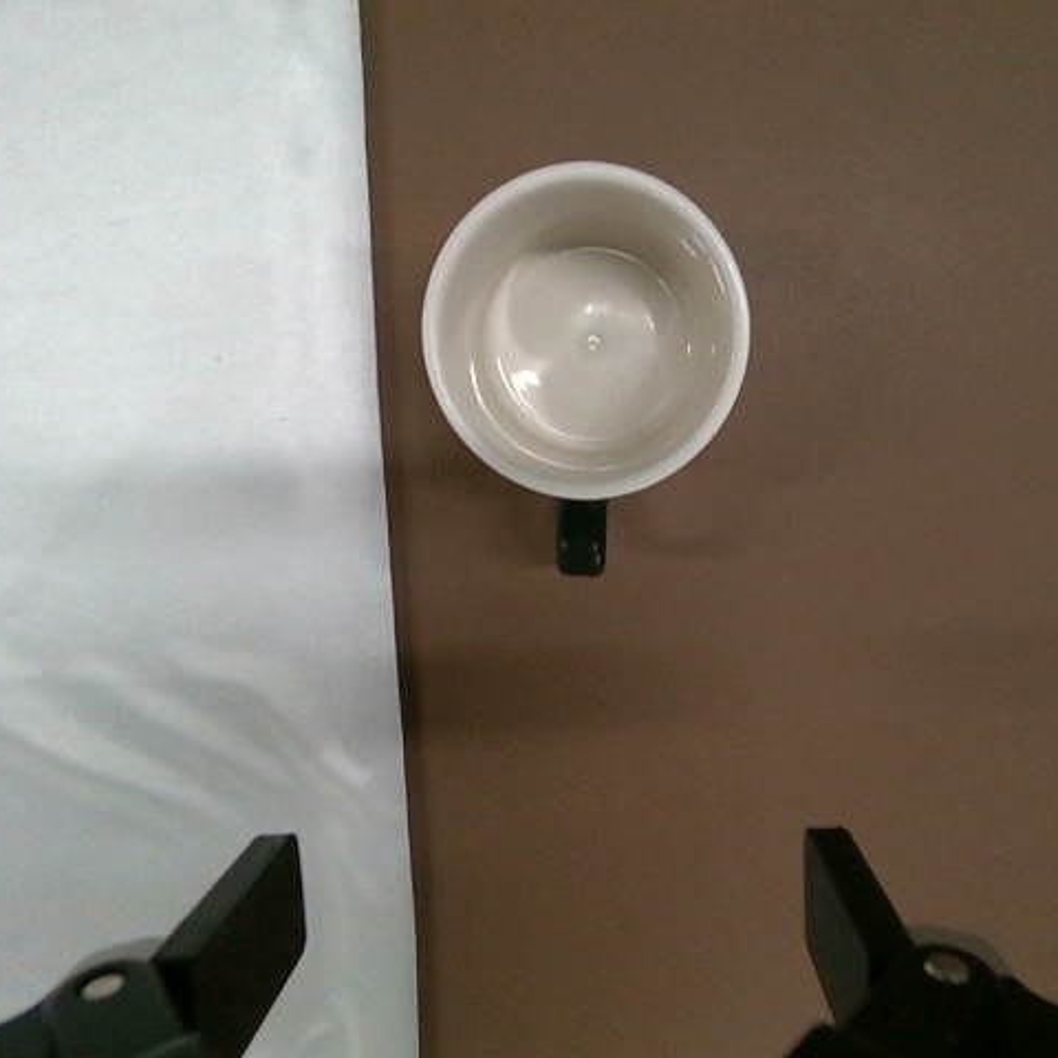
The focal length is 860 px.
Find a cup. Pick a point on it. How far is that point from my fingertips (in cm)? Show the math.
Where the fingertips would meet: at (555, 843), depth ≈ 16.4 cm
Cup: at (585, 329), depth ≈ 32.9 cm
Forward = object depth − fingertip depth = 32.9 − 16.4 = 16.5 cm
Right of the fingertips ≈ 0.1 cm
Down from the fingertips ≈ -13.8 cm
Total distance = √(forward² + right² + down²) = √(16.5² + 0.1² + (-13.8)²) = 21.5 cm
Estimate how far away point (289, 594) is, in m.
0.35
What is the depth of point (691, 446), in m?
0.25
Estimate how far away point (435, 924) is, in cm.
37.8
